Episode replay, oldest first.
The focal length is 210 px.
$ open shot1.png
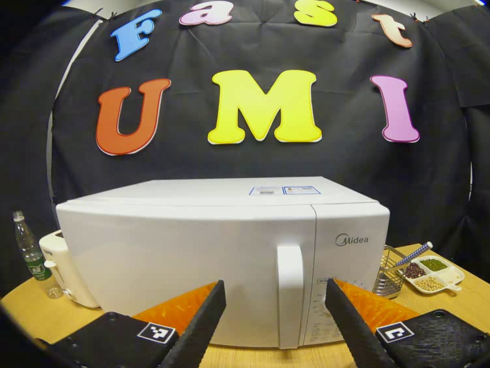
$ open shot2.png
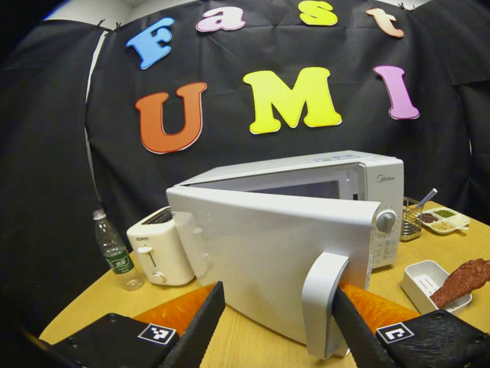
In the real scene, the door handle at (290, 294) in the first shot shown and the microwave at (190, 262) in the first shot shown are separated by 3.7 in, point to point.
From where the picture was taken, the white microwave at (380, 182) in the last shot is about 10.8 in away.
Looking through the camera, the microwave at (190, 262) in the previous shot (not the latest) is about 6.8 in away.
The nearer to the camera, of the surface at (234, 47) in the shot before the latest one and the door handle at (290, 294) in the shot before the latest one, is the door handle at (290, 294) in the shot before the latest one.
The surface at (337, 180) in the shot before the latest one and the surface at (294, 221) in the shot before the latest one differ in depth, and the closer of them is the surface at (294, 221) in the shot before the latest one.
